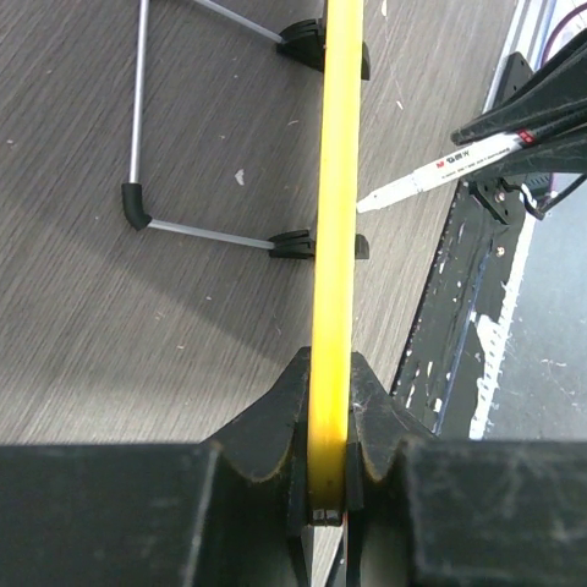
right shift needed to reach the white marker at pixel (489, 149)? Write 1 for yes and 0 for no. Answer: 1
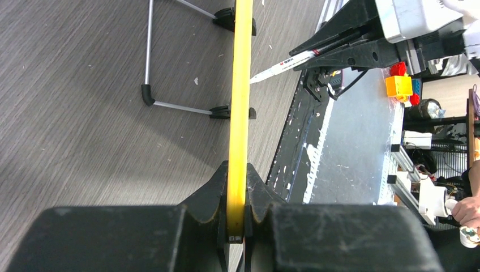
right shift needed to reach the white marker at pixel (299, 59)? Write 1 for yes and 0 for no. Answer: 1
